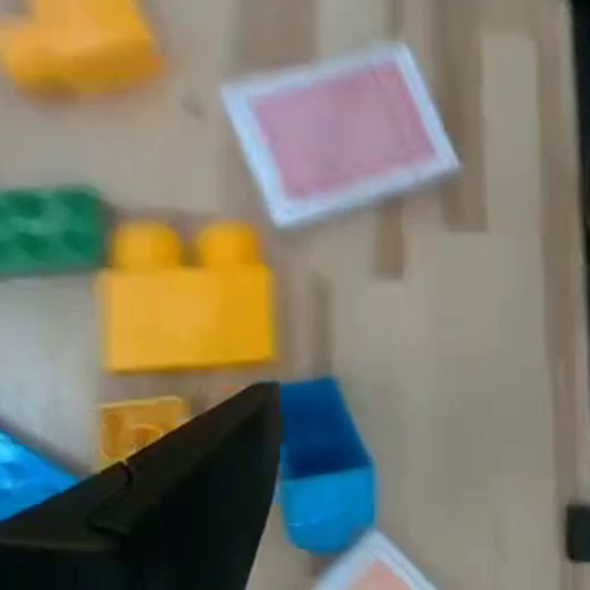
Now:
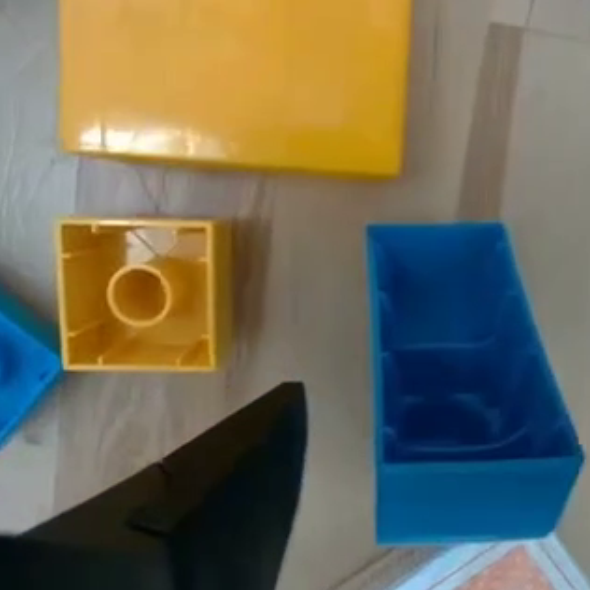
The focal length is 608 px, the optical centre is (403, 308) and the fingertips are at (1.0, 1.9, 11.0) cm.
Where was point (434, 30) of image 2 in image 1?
[286, 281]
